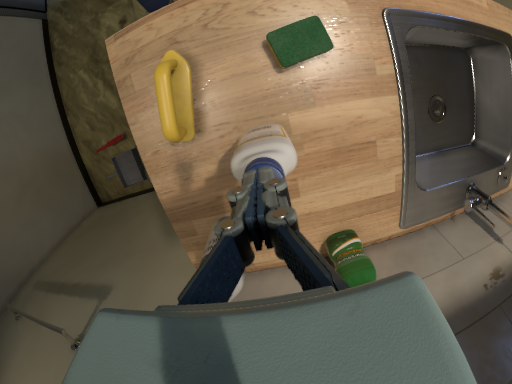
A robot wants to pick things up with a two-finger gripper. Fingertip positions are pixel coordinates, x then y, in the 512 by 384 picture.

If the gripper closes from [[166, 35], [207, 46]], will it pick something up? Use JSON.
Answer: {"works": false, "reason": "misses"}

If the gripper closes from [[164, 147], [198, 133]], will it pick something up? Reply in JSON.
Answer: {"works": false, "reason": "off_balance"}

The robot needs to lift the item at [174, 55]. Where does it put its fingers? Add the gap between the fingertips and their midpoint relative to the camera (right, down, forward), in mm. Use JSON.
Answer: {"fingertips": [[152, 104], [195, 121]], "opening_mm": 81, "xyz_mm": [-131, -126, 320]}

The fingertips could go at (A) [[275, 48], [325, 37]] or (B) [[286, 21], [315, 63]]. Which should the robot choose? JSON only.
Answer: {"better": "B", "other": "finger_hits_object"}

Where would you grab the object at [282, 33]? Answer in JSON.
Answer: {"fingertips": [[286, 22], [309, 65]]}

